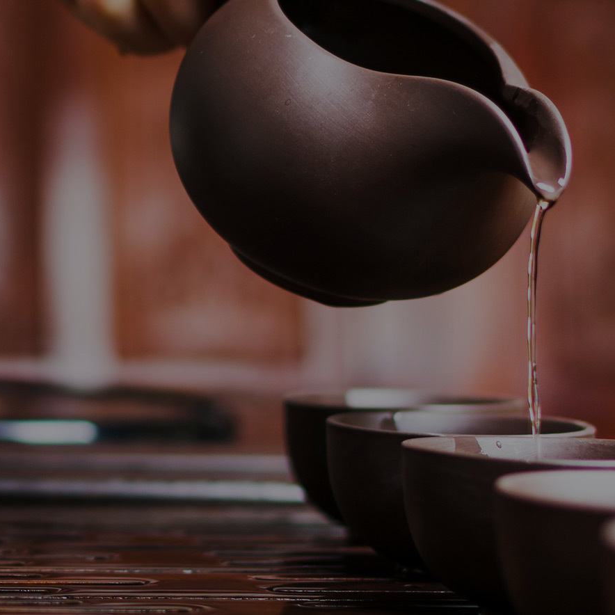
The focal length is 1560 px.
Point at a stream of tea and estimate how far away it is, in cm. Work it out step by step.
Pixel: (533, 329)
Edges: (531, 457), (540, 199)
Size in pixels = sqrt((540 - 531)^2 + (457 - 199)^2) = 258 px
True size ≈ 5.0 cm
Depth = focal length * true size / size in pixels = 1560 * 5.0 / 258 = 30.2 cm
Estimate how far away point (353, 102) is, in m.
0.292
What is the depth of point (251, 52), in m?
0.307
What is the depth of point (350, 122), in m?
0.291
